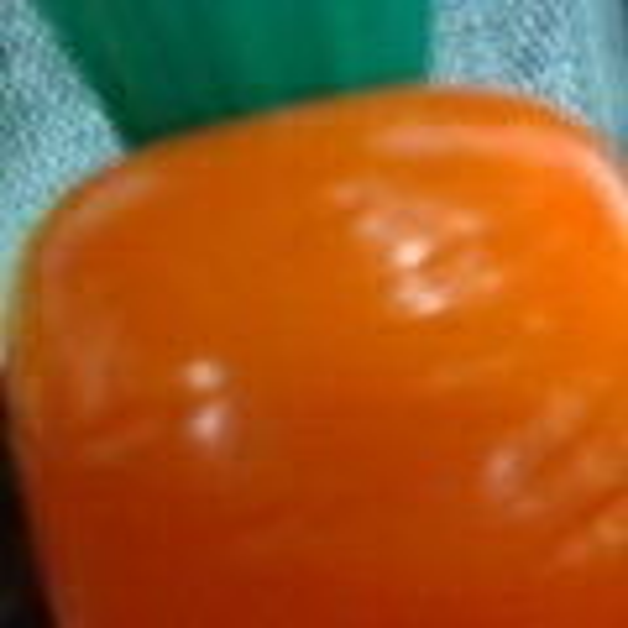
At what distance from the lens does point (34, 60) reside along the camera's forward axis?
0.127 metres

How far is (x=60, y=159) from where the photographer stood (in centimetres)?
13.1

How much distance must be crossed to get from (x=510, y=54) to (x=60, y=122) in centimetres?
7.2

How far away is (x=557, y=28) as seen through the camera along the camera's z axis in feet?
0.398

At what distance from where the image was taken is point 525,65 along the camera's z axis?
12.1 cm

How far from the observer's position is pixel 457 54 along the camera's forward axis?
0.394 ft

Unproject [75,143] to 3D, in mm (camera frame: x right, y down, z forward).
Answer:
(-43, -32, 130)

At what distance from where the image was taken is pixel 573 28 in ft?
0.401

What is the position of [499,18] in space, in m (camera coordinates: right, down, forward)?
(0.024, -0.048, 0.120)

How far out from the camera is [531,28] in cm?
12.0

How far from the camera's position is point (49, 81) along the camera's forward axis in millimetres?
128

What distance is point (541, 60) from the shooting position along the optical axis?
0.398 feet

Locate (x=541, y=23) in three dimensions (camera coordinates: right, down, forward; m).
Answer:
(0.030, -0.047, 0.120)
